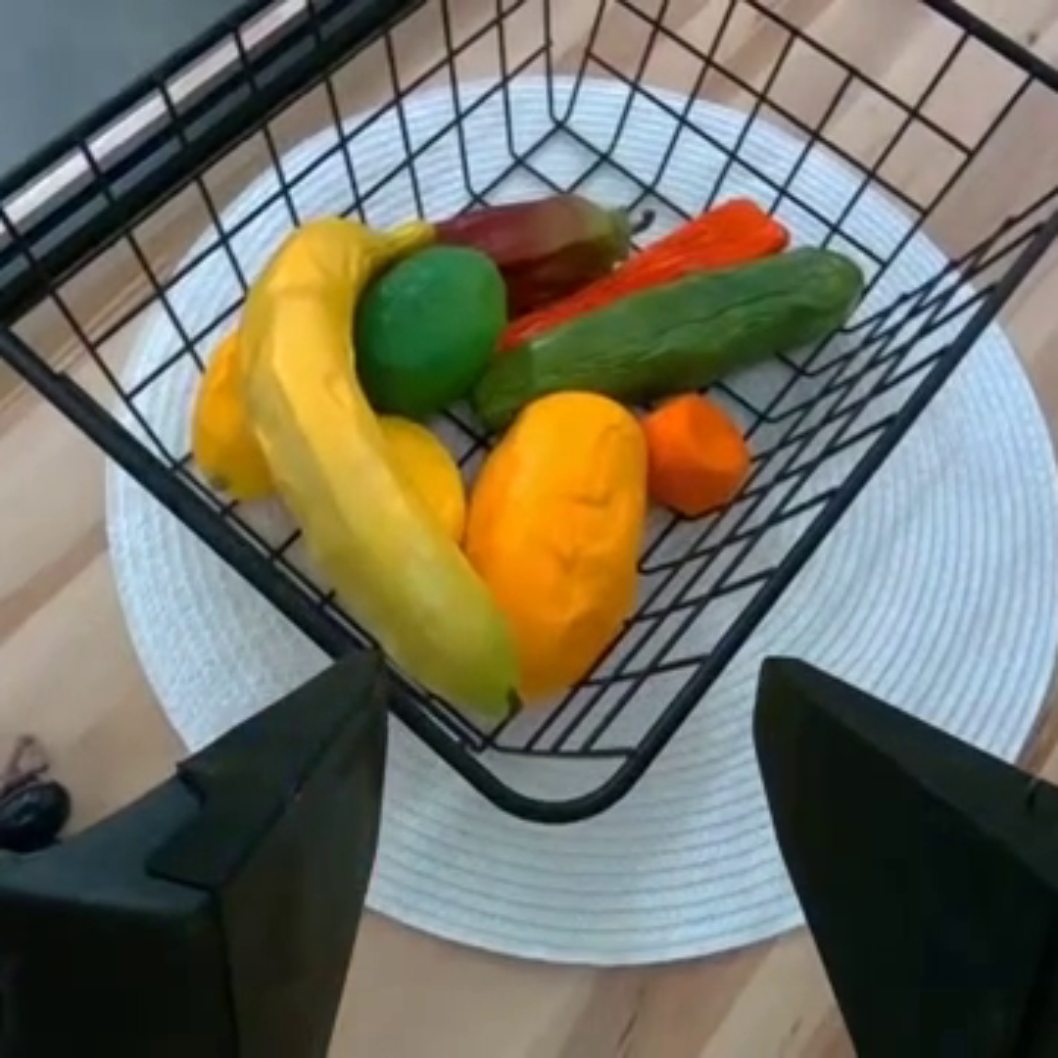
Q1. Is the yellow fruit near (559,495) less than 76 millimetres wide from edge to edge? Yes or no?
A1. yes

Q2. In camera-relative terms, what left/right, up/down and forward/back movement carries the yellow fruit near (559,495) to the position of the yellow banana near (401,574)? I need it in mm. Roughly is fine.
A2. 47 millimetres to the left, 24 millimetres down and 31 millimetres back

